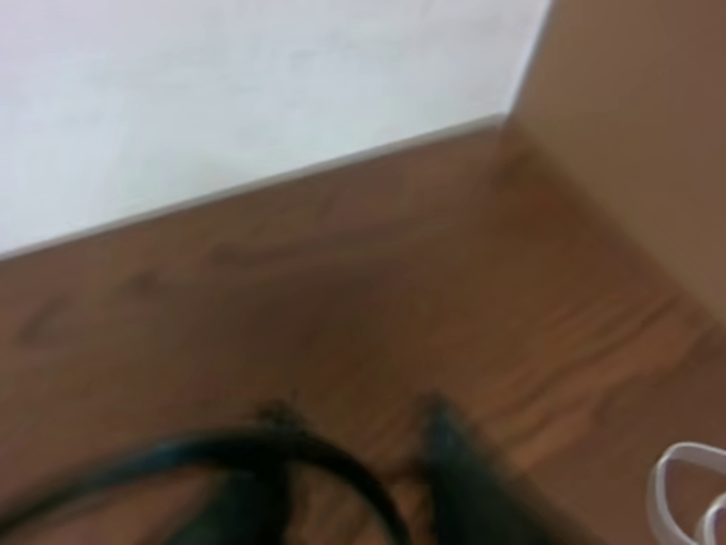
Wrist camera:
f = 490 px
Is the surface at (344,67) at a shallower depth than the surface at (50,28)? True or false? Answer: false
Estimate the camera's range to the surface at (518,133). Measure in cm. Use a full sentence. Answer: From the lens, the surface at (518,133) is about 60.6 cm away.
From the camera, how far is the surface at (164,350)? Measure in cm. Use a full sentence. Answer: Measured from the camera, the surface at (164,350) is 39.6 cm away.
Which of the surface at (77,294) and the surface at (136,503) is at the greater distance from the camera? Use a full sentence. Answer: Of the surface at (77,294) and the surface at (136,503), the one farther from the camera is the surface at (77,294).
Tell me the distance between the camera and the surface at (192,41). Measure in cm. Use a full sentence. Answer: The scene depth at the surface at (192,41) is 37.0 cm.
